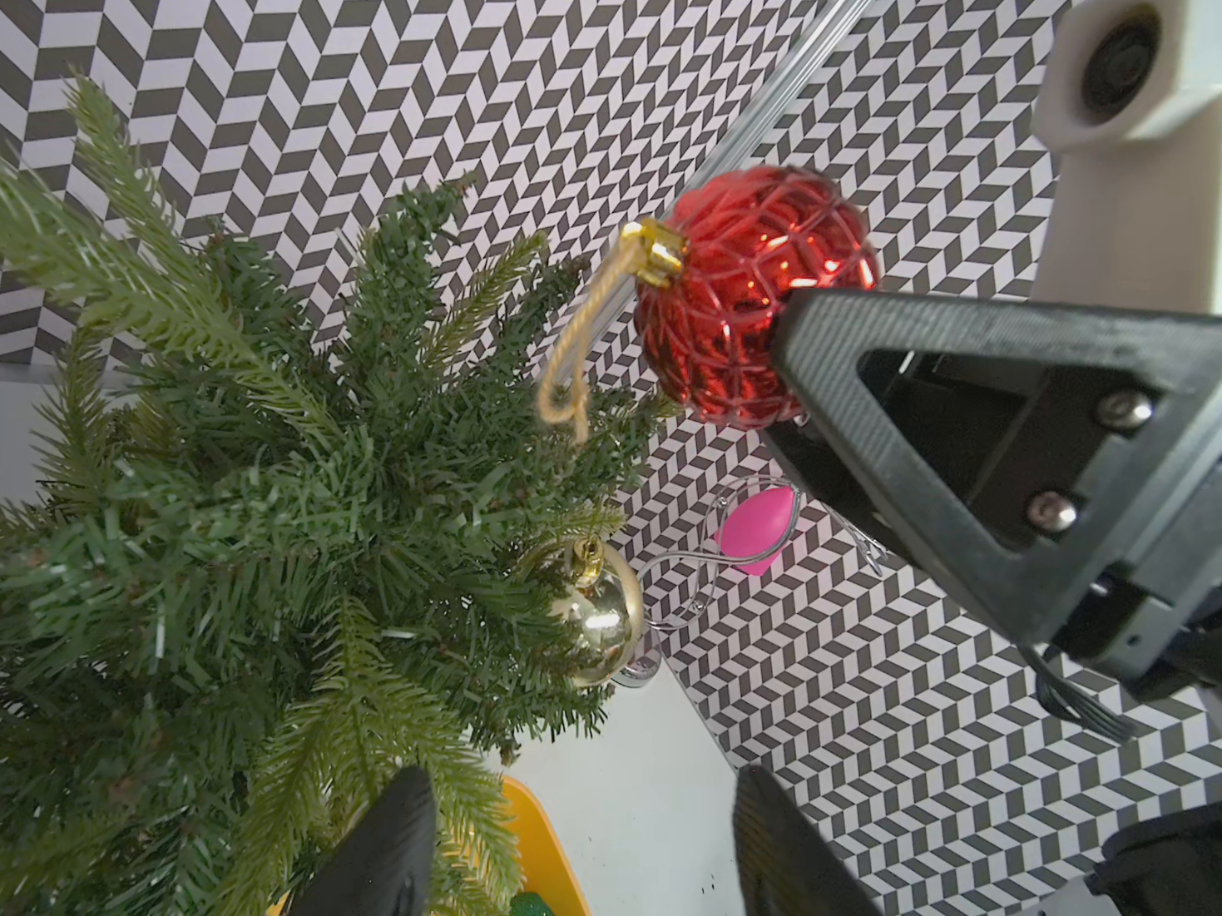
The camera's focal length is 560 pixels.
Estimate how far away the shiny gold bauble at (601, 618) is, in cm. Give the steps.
Physical span ≈ 4.8 cm
Endpoints: (580, 541), (616, 669)
Span in pixels = √((616 − 580)² + (669 − 541)²) = 133 px
Depth = focal length × physical span / span in pixels = 560 × 4.8 / 133 = 20.2 cm
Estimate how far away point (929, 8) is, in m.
0.62
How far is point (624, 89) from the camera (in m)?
0.57
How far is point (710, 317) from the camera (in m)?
0.12
